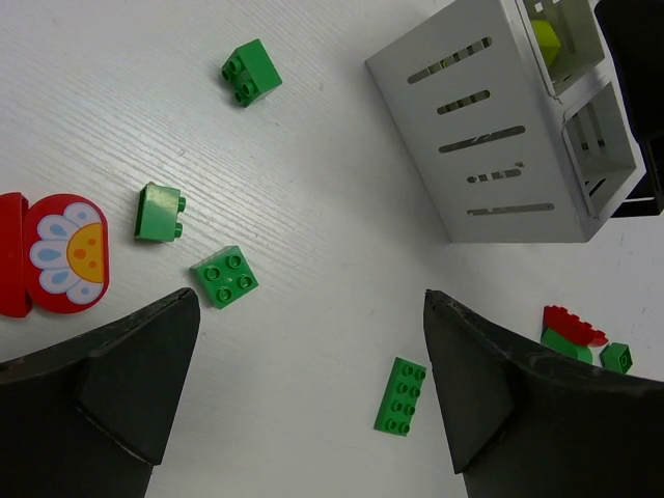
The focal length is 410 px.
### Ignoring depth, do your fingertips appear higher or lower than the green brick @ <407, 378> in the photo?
higher

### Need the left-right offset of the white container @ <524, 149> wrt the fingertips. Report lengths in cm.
right 14.5

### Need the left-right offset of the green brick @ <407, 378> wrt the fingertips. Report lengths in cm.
right 7.8

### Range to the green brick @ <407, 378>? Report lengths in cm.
36.0

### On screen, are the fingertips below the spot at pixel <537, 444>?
no

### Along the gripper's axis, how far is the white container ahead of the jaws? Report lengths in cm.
15.5

